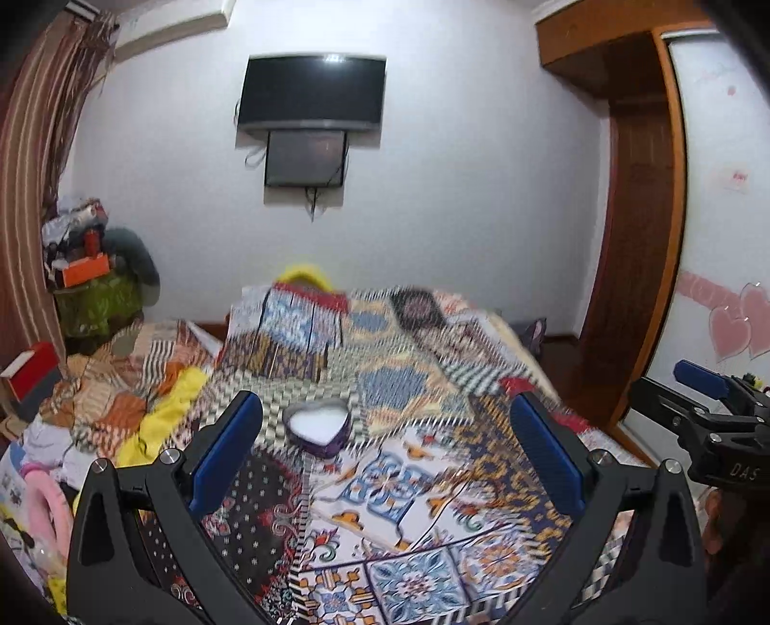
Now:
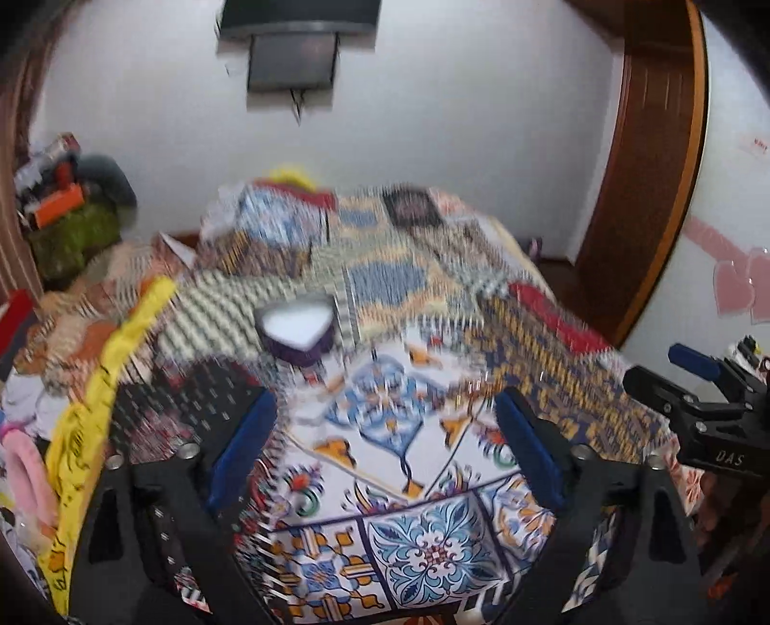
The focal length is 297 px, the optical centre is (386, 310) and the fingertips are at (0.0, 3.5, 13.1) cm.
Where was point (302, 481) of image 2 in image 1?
[323, 539]
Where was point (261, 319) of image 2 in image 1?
[288, 419]
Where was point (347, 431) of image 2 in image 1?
[357, 506]
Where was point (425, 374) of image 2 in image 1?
[419, 465]
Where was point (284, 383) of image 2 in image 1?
[308, 471]
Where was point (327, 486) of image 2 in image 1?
[342, 542]
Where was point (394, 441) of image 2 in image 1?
[392, 513]
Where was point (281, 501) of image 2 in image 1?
[308, 552]
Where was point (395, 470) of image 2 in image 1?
[391, 533]
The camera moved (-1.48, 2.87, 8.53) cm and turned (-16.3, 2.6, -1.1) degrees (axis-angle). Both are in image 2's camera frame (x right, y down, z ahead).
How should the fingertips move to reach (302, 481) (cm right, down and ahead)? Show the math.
In image 1: (323, 539)
Lens distortion: too large to triangulate
Depth by eye: about 16.4 cm
Right of the camera: about -5.5 cm
Down from the camera: about 11.2 cm
From the fingertips = (right, down, depth) - fingertips = (-5.5, 11.2, 16.4) - (0.0, 3.5, 13.1) = (-5.5, 7.7, 3.3) cm
Between the fingers? no
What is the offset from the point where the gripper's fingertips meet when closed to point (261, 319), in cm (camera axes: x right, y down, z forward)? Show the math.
In image 1: (288, 419)
Lens distortion: too large to triangulate
Depth by eye: about 33.1 cm
Right of the camera: about -14.8 cm
Down from the camera: about 1.1 cm
From the fingertips = (right, down, depth) - fingertips = (-14.8, 1.1, 33.1) - (0.0, 3.5, 13.1) = (-14.8, -2.4, 20.0) cm
Between the fingers? no
